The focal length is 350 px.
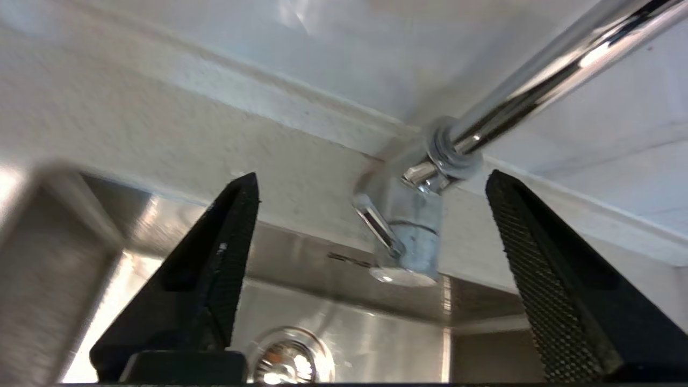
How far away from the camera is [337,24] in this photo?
21.8 cm

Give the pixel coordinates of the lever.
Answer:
(376,223)

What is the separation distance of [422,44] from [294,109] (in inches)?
4.74

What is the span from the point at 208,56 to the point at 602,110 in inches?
11.58

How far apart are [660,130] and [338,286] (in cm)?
34.0

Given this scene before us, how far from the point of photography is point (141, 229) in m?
0.340

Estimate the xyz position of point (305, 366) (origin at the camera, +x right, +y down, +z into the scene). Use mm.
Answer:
(-51, 219, 450)

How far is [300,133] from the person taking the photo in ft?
1.037

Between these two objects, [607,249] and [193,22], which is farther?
[607,249]

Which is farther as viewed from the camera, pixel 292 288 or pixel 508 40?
pixel 292 288

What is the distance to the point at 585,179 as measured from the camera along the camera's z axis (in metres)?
0.341

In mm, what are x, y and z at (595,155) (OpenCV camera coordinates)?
(221, -37, 303)

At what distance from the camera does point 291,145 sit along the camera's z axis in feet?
1.018

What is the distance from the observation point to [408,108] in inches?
10.92

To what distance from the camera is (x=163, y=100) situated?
0.931ft

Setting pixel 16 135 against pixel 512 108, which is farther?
pixel 16 135

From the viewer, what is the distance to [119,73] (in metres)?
0.277

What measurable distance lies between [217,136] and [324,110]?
9.1cm
